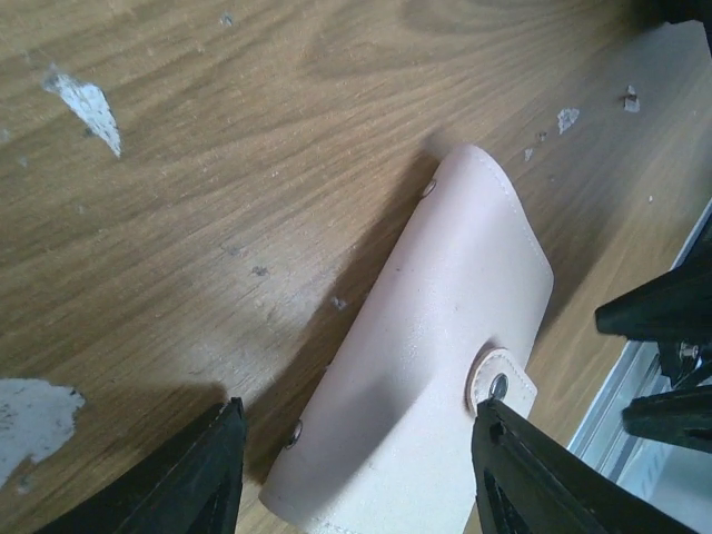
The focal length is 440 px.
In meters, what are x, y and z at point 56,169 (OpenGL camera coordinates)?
(-0.050, 0.017, -0.073)

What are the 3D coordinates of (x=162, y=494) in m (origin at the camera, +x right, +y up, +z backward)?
(-0.028, -0.032, -0.062)

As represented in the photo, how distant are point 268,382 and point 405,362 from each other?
3.4 centimetres

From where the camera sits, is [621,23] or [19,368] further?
[621,23]

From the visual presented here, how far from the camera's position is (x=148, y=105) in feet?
0.264

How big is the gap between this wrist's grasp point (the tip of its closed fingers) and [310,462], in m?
0.015

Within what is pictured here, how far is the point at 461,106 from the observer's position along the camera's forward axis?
0.135 meters

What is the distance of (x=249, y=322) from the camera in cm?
9.8

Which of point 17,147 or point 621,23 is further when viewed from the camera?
point 621,23

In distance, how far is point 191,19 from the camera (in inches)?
3.28

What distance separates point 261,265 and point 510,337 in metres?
0.084

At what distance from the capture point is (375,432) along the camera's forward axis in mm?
105

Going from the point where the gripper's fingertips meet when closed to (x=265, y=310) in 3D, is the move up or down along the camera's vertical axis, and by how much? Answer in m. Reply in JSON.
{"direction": "up", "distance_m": 0.025}

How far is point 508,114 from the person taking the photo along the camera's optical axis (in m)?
0.151

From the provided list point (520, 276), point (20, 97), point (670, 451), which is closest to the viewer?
point (20, 97)

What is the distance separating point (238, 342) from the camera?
0.097 meters

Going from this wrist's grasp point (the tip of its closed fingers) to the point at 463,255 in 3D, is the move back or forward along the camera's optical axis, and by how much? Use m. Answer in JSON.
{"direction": "forward", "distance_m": 0.022}

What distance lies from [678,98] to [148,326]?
30.7 centimetres

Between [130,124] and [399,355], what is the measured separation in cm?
7.6

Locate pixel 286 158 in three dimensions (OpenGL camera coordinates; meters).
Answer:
(-0.015, 0.026, -0.099)

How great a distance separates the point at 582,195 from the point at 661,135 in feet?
0.326

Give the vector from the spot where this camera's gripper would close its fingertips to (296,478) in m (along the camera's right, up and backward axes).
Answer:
(-0.014, -0.013, -0.004)

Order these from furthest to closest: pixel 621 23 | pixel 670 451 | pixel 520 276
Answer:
pixel 670 451, pixel 621 23, pixel 520 276

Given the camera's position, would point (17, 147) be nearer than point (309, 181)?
Yes

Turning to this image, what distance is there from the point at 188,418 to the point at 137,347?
0.064 ft

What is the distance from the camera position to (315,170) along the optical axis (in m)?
0.104

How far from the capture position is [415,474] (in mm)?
115
